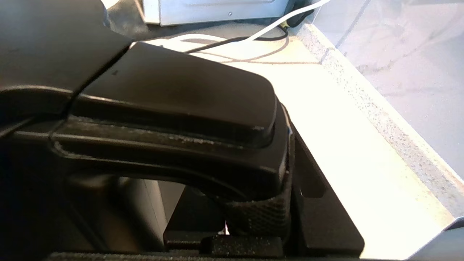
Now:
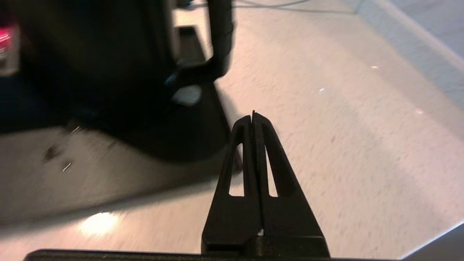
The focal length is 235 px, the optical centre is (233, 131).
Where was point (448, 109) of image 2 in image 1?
[392, 159]
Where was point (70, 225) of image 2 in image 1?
out of view
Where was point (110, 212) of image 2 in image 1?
out of view
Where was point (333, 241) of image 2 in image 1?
out of view
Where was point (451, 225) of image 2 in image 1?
out of view
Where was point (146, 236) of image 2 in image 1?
out of view
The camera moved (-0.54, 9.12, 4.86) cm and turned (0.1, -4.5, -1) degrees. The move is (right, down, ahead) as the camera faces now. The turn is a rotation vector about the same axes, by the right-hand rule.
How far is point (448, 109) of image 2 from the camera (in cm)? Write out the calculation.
Match in image 1: (392, 159)
Lens distortion: small
With the camera's turn undone = (392, 159) rotated by (-0.1, 4.5, 1) degrees = (420, 164)
Shift in y = 164 − 109 = 55 px
Pixels from centre = 164 − 131 = 33 px
Depth = (focal length × move down − pixels from centre × move ahead) / shift = (235 × 9.12 − 33 × 4.86) / 55 = (2143.2 − 160.38) / 55 = 1982.82 / 55 = 36.1 cm
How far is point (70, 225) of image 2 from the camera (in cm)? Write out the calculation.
Match in image 1: out of view, so can't triangulate
Depth ≈ 19.2 cm
